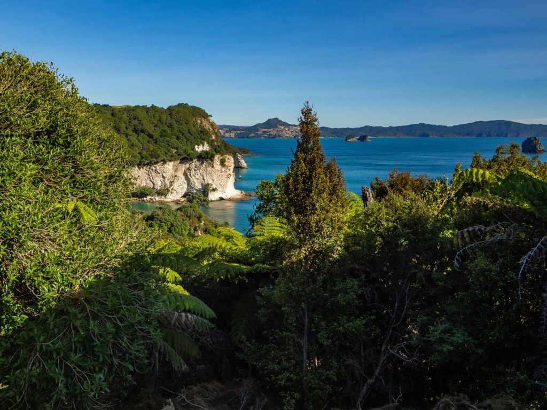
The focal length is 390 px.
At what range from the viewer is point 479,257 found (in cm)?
465

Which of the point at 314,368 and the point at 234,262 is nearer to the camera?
the point at 314,368

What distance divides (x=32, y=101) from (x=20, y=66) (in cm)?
123

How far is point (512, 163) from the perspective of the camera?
15.5 m

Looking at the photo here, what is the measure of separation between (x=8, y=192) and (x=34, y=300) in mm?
1432

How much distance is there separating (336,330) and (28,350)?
3.89 meters

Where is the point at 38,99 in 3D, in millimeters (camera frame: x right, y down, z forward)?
(-3916, -1760, 6469)

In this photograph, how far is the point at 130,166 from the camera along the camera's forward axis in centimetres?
868

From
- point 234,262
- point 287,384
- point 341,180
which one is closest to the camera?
point 287,384

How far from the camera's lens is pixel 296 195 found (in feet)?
19.6

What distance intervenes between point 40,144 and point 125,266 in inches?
92.3

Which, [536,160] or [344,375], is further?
[536,160]

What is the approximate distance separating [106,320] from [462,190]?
969 cm

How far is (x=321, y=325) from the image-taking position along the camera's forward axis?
18.1 ft

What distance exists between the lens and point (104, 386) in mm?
4453

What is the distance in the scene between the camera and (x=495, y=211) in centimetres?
571

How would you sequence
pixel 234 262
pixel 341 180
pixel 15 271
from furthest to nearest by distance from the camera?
pixel 234 262, pixel 341 180, pixel 15 271

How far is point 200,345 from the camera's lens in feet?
24.2

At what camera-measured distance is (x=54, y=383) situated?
4352mm

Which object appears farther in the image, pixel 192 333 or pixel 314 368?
pixel 192 333

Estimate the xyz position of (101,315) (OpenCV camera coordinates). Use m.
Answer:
(-2.10, 1.35, 4.73)

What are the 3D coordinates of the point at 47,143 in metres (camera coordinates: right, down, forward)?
(-3.71, -1.01, 6.36)

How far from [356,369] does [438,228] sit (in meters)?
2.33
